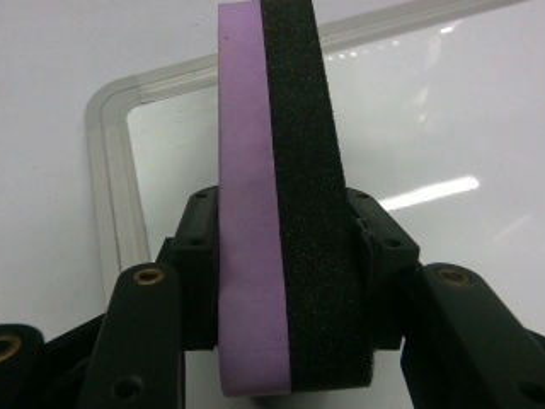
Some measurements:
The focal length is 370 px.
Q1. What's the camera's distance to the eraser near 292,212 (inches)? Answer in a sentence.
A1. The range from the camera to the eraser near 292,212 is 2.9 inches.

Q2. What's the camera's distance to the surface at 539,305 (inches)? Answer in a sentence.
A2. The range from the camera to the surface at 539,305 is 4.7 inches.

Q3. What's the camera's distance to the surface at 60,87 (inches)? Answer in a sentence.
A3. The range from the camera to the surface at 60,87 is 6.9 inches.

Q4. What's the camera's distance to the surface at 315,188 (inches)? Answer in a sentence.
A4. The range from the camera to the surface at 315,188 is 3.0 inches.

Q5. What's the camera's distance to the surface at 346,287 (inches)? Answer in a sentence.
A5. The range from the camera to the surface at 346,287 is 2.7 inches.

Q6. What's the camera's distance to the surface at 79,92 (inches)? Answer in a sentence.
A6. The range from the camera to the surface at 79,92 is 6.8 inches.

